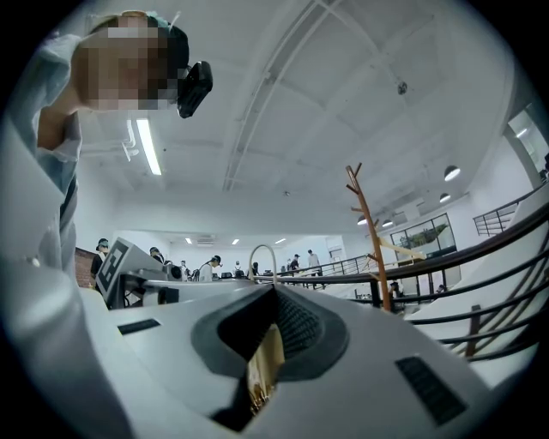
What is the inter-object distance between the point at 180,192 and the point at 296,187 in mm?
3422

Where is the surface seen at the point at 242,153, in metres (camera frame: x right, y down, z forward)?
(-0.714, -1.355, 2.475)

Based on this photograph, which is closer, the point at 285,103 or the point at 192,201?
the point at 285,103

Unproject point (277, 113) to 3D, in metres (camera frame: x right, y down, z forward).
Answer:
(0.014, -1.860, 1.908)

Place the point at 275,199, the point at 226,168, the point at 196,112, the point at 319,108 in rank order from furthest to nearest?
the point at 275,199 > the point at 226,168 > the point at 319,108 > the point at 196,112

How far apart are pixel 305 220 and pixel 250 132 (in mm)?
3112

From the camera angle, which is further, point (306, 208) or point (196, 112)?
point (306, 208)

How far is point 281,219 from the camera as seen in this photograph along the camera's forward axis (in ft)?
13.002

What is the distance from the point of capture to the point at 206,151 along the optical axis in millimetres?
2303

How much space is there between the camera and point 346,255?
16.413 feet

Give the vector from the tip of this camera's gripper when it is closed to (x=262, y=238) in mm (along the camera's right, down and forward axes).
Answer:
(-548, 750, 5045)

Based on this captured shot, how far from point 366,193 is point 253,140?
4638 millimetres

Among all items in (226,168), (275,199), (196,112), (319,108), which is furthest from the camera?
(275,199)

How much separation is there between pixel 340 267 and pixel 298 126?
17.548 feet

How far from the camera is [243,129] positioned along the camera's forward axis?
1.884 m

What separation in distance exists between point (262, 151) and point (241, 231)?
2119 mm

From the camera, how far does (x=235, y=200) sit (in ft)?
11.639

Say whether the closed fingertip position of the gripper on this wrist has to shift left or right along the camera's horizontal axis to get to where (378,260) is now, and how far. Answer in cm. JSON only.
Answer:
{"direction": "right", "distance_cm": 51.4}

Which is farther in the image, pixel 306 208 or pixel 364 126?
pixel 306 208

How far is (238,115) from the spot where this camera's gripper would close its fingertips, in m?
2.423

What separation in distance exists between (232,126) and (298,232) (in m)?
3.335

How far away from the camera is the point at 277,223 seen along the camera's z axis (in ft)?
12.736

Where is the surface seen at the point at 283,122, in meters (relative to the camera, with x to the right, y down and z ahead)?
(0.127, -1.811, 2.083)

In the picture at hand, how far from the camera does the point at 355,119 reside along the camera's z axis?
6.655 feet

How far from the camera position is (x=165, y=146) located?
1.902 meters

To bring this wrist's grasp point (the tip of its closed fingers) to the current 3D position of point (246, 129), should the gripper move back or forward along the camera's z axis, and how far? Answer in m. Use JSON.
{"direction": "forward", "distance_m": 1.890}

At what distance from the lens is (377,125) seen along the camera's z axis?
208.0 cm
